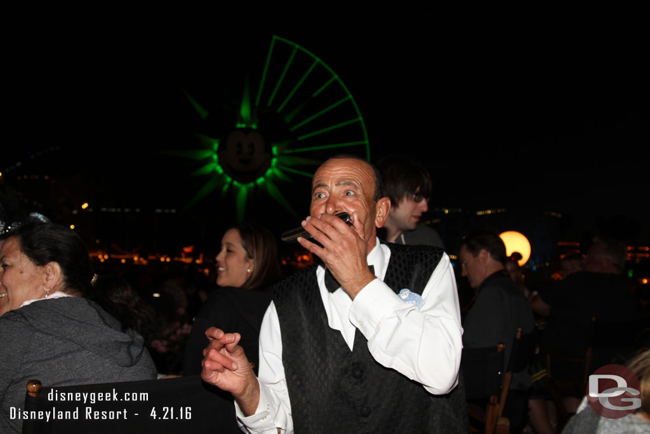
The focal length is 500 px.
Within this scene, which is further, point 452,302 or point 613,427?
point 452,302

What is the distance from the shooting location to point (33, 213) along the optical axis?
338cm

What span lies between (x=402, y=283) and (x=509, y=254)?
5.42 metres

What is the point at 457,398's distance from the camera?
151 centimetres

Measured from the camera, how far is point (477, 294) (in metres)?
3.14

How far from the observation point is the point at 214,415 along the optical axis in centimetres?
160

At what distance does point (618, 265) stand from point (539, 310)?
751 mm

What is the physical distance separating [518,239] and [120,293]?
527 centimetres

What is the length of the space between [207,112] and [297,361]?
26.6 ft

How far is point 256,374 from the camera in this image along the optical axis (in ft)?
6.92

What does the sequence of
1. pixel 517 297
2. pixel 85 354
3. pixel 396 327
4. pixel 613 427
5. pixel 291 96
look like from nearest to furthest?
pixel 613 427 < pixel 396 327 < pixel 85 354 < pixel 517 297 < pixel 291 96

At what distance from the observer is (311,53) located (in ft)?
28.1

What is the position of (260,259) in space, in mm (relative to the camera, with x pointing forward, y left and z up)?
(3176, 410, -270)

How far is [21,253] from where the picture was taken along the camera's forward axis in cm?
209

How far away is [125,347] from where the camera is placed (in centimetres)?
197

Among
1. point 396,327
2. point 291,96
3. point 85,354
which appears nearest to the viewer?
point 396,327

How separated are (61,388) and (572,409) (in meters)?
3.90

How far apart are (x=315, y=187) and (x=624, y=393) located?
39.0 inches

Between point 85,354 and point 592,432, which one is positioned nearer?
point 592,432

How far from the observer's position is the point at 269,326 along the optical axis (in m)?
1.67

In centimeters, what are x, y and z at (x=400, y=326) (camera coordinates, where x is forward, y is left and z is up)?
(126, -19, -28)

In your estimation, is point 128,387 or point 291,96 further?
point 291,96

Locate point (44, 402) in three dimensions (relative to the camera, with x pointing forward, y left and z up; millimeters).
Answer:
(1367, 769, -507)
